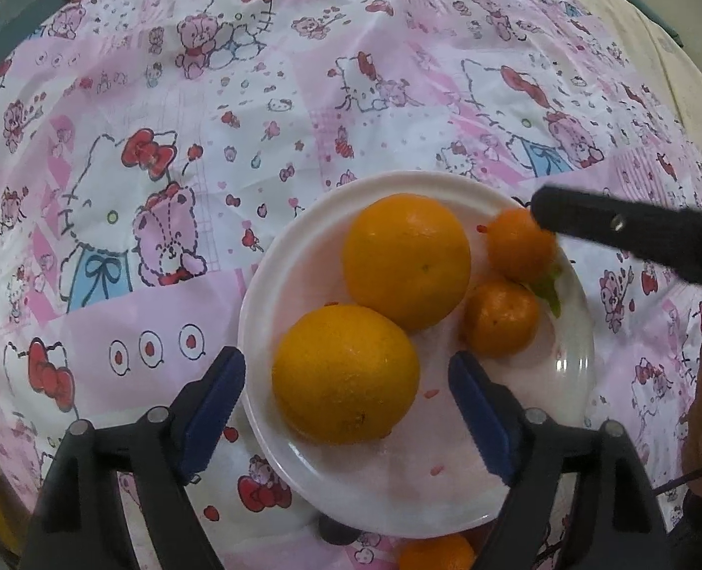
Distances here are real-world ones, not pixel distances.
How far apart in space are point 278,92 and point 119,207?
0.131 meters

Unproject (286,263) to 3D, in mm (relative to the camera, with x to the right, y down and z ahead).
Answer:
(-32, -10, 148)

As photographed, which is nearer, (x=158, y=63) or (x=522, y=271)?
(x=522, y=271)

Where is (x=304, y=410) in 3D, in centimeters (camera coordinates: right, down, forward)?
(-1.7, 4.7, 10.7)

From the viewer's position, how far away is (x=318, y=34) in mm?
198

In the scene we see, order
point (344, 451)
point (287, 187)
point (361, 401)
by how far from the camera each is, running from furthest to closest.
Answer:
point (287, 187)
point (344, 451)
point (361, 401)

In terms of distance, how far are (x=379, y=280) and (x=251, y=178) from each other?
3.85 inches

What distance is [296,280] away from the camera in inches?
5.95

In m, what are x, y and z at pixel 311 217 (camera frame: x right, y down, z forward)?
(-0.020, -0.034, 0.153)

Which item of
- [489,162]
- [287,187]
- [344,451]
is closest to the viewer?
[344,451]

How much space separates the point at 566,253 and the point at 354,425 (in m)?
0.180

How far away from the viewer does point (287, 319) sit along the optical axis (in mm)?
148

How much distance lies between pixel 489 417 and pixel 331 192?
12.9 cm

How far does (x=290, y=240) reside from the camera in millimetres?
149

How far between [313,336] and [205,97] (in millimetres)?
192

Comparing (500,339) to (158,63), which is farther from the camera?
(158,63)

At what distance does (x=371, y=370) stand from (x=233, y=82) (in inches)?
8.58

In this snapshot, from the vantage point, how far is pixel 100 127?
0.154 metres

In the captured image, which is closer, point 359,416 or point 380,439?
point 359,416

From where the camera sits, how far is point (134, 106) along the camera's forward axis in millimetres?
165

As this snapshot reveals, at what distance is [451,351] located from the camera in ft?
0.536

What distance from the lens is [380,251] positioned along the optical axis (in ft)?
0.409

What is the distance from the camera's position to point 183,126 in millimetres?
165
